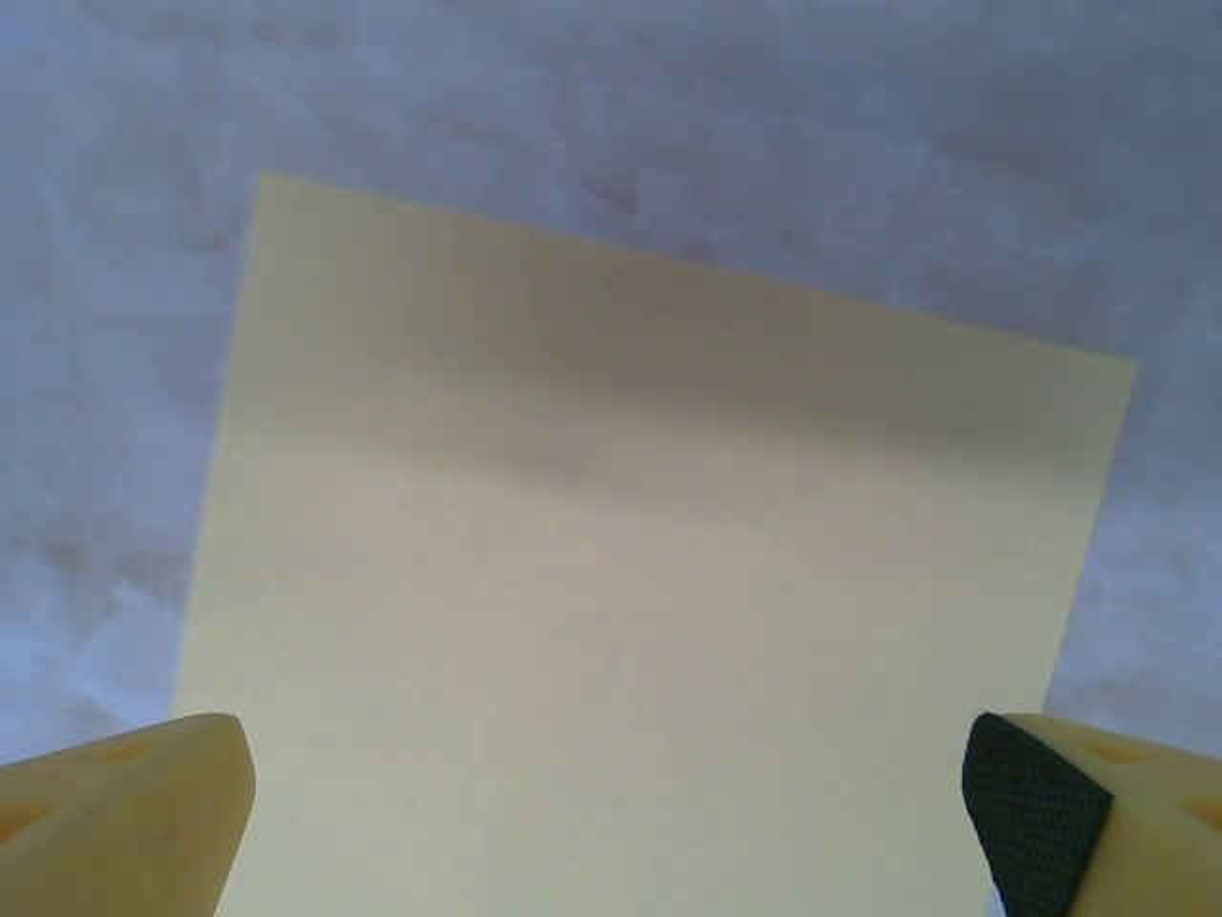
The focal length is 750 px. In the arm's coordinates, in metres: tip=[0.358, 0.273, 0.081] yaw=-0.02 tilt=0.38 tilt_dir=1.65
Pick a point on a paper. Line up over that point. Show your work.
Paper: pixel (625, 574)
Where the gripper would land: (625, 606)
Offset right in the picture ~ 0.000 m
Offset up in the picture ~ 0.007 m
Picture right, in the arm's axes = (cos(yaw), sin(yaw)) = (cos(-0.02), sin(-0.02)) = (1.000, -0.020)
Picture up, in the arm's axes = (-sin(yaw), cos(yaw)) = (0.020, 1.000)
Move = offset right * picture right + offset up * picture up = 0.000 * (1.000, -0.020) + 0.007 * (0.020, 1.000) = (0.000, 0.007) m
Goal = tip + move = (0.358, 0.273) + (0.000, 0.007) = (0.358, 0.280) m
Length of the move = sqrt(0.000**2 + 0.007**2) = 0.007 m
Already lined up (within 0.02 m)? 0.007 < 0.02, so yes
